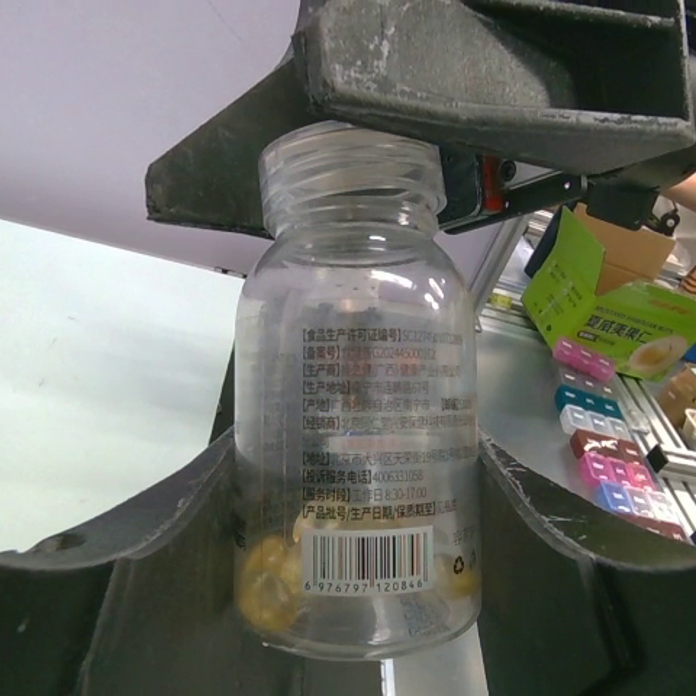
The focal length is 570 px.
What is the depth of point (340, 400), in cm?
10.1
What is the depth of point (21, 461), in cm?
45.9
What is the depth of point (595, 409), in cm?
75.4
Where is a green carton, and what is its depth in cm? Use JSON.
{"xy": [622, 311], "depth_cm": 81.4}
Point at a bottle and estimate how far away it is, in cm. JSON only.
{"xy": [354, 393], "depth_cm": 10.0}
